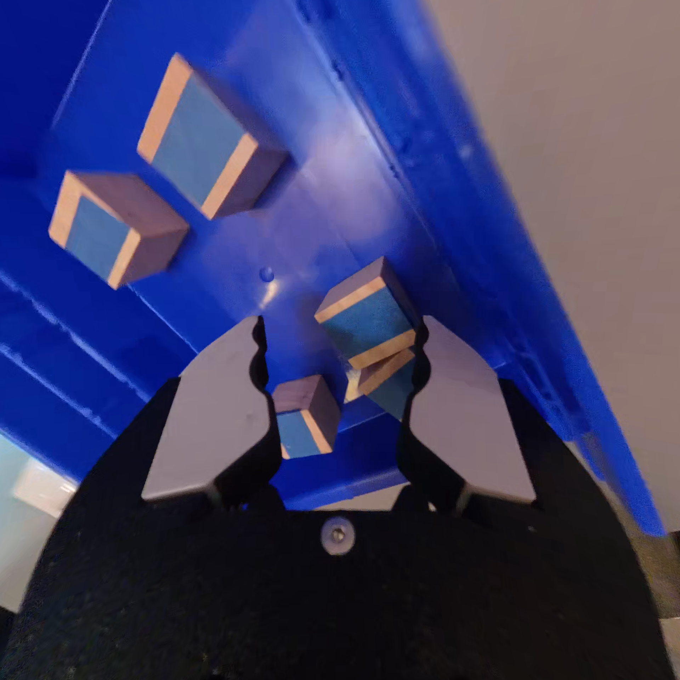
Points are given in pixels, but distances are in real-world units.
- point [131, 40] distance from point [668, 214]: 26cm
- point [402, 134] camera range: 8cm
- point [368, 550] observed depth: 5cm
